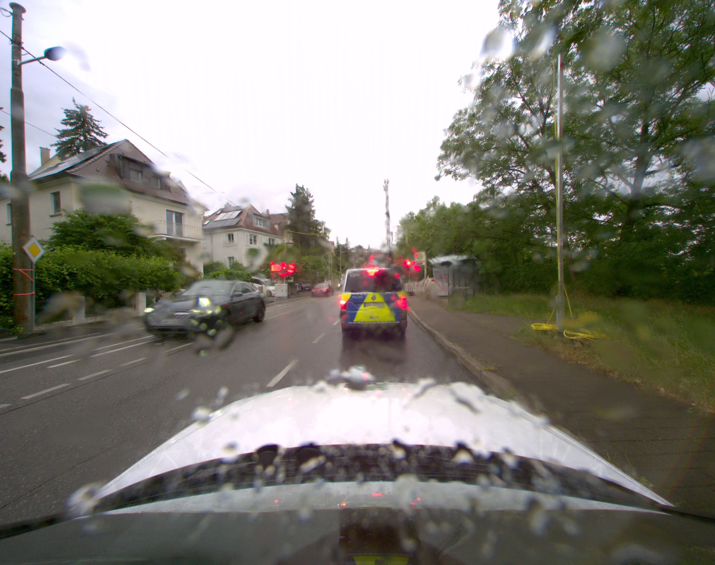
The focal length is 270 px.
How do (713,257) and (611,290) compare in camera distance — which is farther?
(611,290)

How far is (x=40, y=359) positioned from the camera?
5501 millimetres

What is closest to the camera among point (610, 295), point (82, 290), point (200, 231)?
point (82, 290)

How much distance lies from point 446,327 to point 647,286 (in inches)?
342

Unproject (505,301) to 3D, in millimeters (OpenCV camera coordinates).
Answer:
(6479, 922, 12091)

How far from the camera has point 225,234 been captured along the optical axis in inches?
1382

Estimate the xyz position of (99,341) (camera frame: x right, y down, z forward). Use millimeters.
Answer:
(-7065, 1605, 7199)

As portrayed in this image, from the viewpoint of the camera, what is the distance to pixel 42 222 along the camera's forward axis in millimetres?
17652

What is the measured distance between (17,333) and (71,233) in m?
8.02

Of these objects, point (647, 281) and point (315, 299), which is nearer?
point (647, 281)

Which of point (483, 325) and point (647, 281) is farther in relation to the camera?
point (647, 281)

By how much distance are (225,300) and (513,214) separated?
11560 millimetres

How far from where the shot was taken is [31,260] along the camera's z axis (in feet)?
25.7

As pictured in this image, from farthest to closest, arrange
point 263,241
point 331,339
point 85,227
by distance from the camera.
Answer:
point 263,241
point 85,227
point 331,339

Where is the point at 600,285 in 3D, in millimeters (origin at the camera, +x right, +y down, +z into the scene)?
(10031, 183, 11262)

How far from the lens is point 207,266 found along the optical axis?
32.3 m

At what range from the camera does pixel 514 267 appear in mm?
17099

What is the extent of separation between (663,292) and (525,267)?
18.2ft

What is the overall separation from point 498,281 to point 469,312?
9.62 metres

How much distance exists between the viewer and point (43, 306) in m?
8.74

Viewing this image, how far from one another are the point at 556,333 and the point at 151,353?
8334 mm

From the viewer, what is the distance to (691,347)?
4.08 meters

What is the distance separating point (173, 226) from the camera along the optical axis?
22.3 meters
